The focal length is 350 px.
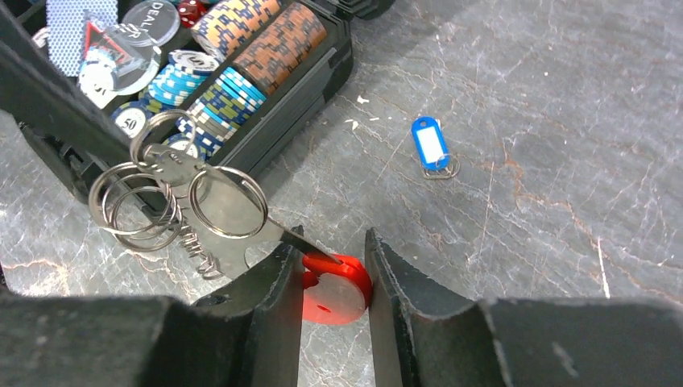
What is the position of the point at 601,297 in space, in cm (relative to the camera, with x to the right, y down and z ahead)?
(17.8, 7.0, 23.5)

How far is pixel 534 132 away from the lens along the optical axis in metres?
0.275

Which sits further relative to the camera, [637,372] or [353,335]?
[353,335]

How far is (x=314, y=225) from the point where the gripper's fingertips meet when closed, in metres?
0.131

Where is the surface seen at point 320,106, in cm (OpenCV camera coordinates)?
(-1.6, -7.5, 29.6)

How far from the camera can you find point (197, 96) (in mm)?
261

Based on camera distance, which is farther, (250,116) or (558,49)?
(558,49)

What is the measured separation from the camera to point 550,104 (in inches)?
11.01

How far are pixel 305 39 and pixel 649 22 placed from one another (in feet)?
0.937

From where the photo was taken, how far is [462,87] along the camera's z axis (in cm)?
29.6

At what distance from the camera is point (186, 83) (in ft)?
0.876

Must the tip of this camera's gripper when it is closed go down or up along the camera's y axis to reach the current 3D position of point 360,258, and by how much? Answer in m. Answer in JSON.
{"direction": "down", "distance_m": 0.032}

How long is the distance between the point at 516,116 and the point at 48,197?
0.426 meters

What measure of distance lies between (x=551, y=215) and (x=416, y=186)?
100 millimetres

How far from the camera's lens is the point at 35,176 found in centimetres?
33.6

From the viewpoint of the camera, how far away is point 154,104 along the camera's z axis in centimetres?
26.4

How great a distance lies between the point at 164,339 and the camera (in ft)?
0.107

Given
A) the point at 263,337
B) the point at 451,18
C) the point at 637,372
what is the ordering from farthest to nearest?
1. the point at 451,18
2. the point at 263,337
3. the point at 637,372

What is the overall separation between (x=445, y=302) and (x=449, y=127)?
237 millimetres

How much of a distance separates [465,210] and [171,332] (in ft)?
0.843

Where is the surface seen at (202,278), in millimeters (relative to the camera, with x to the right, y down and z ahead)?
(-111, 68, 280)

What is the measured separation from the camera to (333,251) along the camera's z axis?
271 mm

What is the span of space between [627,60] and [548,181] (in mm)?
127

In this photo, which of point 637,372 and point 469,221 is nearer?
point 637,372

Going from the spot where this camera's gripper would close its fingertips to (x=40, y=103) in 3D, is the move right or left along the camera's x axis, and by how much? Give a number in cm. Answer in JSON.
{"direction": "left", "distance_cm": 8.6}

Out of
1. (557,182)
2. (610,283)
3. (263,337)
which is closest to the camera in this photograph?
(263,337)

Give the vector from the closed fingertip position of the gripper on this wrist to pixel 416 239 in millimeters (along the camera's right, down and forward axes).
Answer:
(59, 17, 115)
